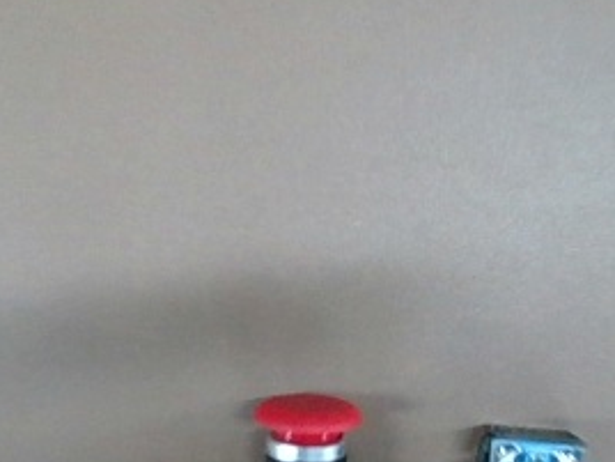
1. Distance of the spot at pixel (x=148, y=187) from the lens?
13.2 in
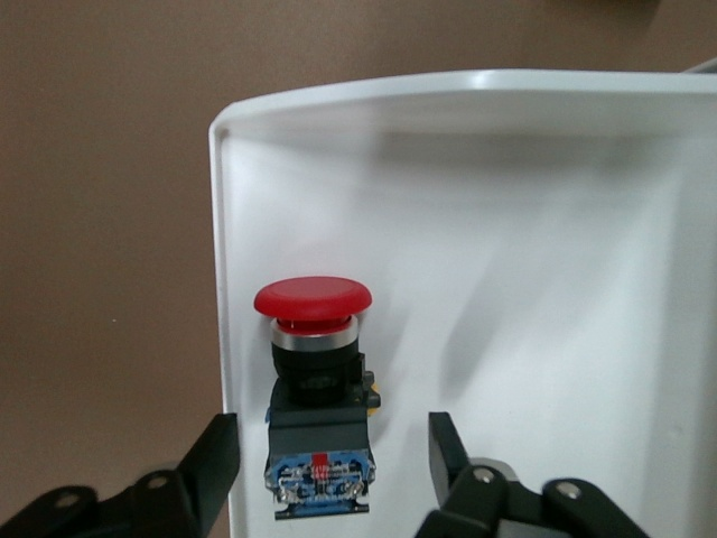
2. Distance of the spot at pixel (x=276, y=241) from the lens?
6.3 in
